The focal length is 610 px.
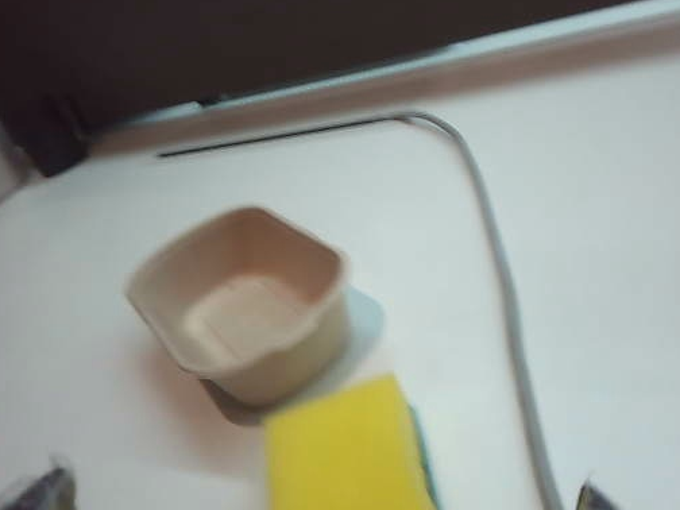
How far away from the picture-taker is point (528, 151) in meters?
0.478

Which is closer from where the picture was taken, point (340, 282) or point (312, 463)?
point (312, 463)

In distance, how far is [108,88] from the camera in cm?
97.3

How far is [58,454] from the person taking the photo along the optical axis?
1.324ft

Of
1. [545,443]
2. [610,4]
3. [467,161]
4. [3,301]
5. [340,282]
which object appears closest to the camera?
[545,443]

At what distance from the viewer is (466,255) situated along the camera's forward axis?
1.316 feet

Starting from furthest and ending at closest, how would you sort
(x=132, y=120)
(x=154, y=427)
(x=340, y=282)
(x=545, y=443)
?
(x=132, y=120)
(x=154, y=427)
(x=340, y=282)
(x=545, y=443)

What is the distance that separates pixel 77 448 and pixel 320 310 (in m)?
0.193

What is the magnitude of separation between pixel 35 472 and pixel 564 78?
52.2 cm

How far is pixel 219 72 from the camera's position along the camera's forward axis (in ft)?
2.822

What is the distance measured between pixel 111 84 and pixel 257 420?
2.522 ft

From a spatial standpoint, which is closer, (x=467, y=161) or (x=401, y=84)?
(x=467, y=161)

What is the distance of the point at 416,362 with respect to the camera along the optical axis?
13.44 inches

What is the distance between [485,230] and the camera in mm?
417

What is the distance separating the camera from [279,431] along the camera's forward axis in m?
0.296

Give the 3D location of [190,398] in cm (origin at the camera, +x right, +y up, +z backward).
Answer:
(-9.4, -9.1, -39.6)

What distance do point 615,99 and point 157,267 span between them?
15.16 inches

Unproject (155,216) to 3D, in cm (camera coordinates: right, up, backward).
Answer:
(-19.8, 4.2, -67.7)

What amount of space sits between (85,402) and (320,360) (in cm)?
19.2

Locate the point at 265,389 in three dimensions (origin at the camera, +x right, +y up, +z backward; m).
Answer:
(-0.041, -0.074, -0.342)

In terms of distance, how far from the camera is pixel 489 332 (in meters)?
0.337

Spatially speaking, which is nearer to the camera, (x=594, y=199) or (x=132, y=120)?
(x=594, y=199)

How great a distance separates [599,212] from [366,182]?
220mm
